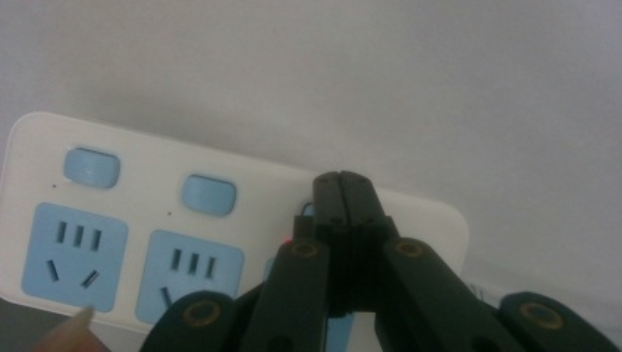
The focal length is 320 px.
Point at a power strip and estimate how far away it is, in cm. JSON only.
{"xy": [147, 217], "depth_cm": 11.1}
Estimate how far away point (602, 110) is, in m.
0.135
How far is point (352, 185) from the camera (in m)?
0.091
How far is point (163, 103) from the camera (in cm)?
13.8
